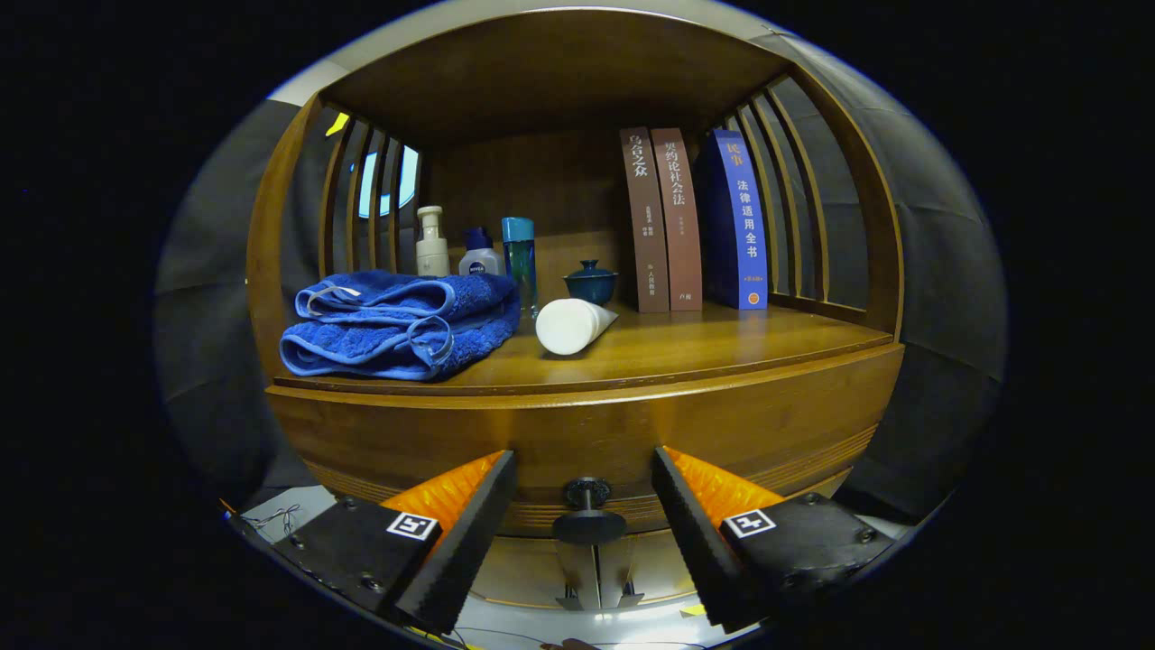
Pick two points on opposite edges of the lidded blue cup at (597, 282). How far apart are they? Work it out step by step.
True span ≈ 6.2 cm
Endpoints: (570, 274), (616, 288)
Span in pixels = sqrt((616 - 570)^2 + (288 - 274)^2) = 48 px
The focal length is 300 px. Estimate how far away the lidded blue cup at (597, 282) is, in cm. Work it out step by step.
Depth = focal length * true span / span in pixels = 300 * 6.2 / 48 = 38.8 cm
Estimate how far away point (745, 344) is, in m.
0.180
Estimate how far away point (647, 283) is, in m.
0.320
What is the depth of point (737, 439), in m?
0.136
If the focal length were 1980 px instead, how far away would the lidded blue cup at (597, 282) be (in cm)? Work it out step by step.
Depth = focal length * true span / span in pixels = 1980 * 6.2 / 48 = 255.8 cm
